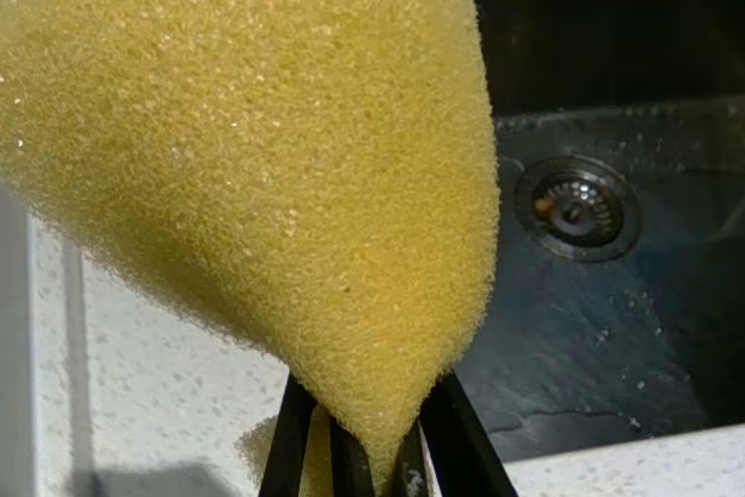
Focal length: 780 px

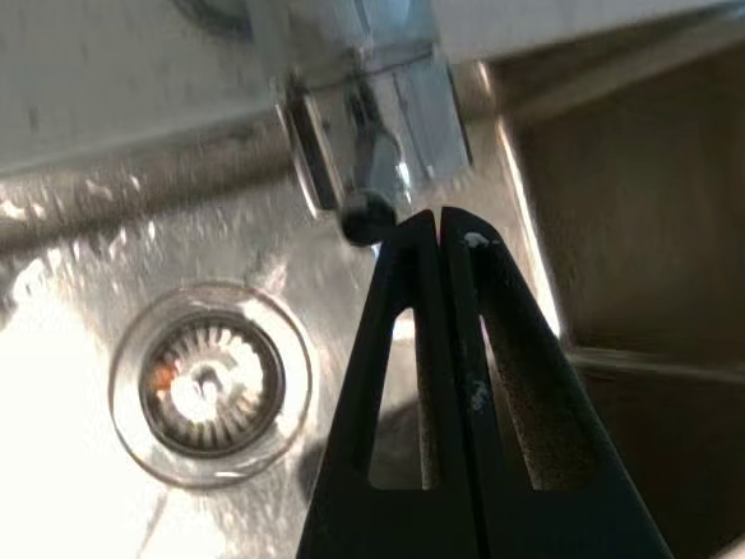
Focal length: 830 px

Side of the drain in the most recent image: left.
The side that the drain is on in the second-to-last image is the right.
